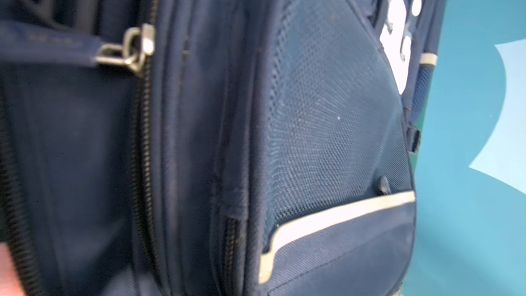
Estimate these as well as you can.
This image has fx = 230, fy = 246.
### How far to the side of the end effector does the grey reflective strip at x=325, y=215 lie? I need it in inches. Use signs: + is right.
+1.5

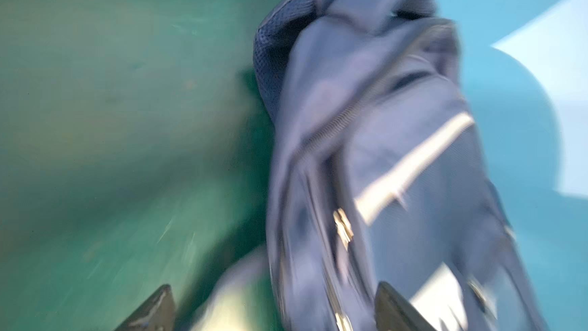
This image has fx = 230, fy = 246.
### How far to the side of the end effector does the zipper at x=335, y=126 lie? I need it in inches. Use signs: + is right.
+1.5

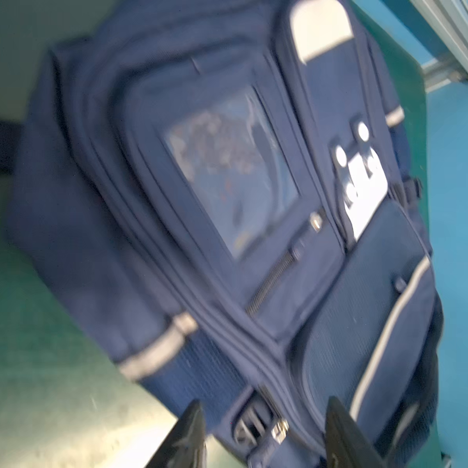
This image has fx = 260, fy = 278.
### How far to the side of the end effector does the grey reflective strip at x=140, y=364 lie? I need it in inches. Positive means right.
-2.5

